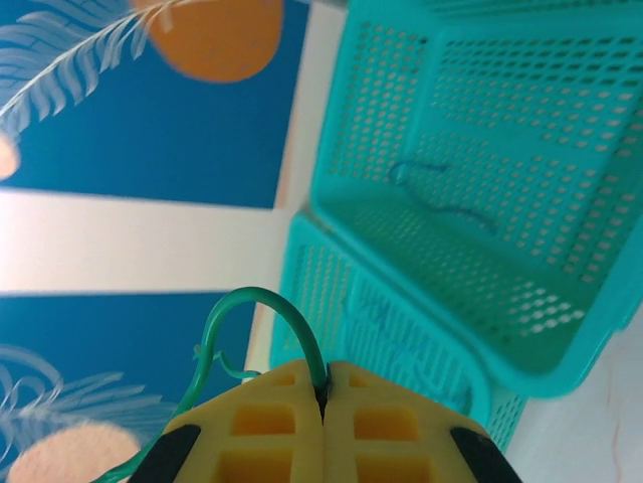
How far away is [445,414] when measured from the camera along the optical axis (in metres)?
0.07

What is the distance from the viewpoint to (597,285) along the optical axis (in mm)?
281

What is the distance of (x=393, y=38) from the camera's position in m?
0.42

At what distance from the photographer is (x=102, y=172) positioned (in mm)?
432

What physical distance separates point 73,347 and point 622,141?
60.8 cm

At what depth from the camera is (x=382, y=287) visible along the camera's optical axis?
334 mm

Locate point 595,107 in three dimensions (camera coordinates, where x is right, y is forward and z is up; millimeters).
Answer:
(204, 289, 99)

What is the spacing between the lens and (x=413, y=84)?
0.45 metres

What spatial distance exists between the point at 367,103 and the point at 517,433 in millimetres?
358

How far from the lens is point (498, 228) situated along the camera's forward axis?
1.174ft

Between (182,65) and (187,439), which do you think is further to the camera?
(182,65)

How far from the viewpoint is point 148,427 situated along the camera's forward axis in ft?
1.96

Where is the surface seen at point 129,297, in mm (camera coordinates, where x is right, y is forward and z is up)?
(-243, 501, -71)

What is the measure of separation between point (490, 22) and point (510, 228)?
19.2 centimetres

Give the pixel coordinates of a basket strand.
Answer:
(452,209)

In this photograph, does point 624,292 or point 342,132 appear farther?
point 342,132

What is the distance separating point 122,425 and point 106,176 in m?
0.37

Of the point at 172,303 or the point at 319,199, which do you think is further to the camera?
the point at 172,303

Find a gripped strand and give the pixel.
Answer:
[251, 292]
